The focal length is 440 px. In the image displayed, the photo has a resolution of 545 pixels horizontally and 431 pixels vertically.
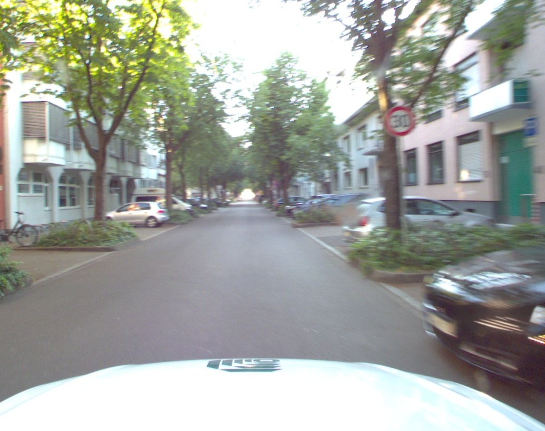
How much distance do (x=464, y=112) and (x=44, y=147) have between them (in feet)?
62.7

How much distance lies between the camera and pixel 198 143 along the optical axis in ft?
110

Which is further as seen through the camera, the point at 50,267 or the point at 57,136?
the point at 57,136

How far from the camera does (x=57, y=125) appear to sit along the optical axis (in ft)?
70.6

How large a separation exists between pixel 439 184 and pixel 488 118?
5346 mm

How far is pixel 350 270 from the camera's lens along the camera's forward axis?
9433 mm

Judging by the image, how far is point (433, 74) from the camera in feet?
28.5

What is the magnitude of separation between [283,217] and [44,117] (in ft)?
56.6

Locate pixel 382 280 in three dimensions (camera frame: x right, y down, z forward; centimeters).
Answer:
(192, 113, 819)

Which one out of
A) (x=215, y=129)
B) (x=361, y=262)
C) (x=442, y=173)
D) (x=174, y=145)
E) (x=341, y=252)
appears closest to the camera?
(x=361, y=262)

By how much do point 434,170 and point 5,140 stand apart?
20561mm

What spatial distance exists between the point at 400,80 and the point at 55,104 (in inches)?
695

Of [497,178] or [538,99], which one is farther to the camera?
[497,178]

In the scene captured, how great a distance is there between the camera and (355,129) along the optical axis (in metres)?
37.3

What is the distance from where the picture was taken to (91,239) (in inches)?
552

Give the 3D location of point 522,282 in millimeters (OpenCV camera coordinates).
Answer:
(1916, 498, 3655)

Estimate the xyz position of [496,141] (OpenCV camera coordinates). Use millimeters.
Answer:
(8093, -2697, 16865)

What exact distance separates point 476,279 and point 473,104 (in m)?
14.5

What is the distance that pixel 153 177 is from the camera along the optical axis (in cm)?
4998

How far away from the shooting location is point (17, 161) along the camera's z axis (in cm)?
1989

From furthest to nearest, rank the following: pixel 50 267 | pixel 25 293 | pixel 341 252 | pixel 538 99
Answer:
pixel 538 99 → pixel 341 252 → pixel 50 267 → pixel 25 293

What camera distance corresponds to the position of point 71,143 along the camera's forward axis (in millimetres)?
23250

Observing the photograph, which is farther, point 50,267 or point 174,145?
point 174,145
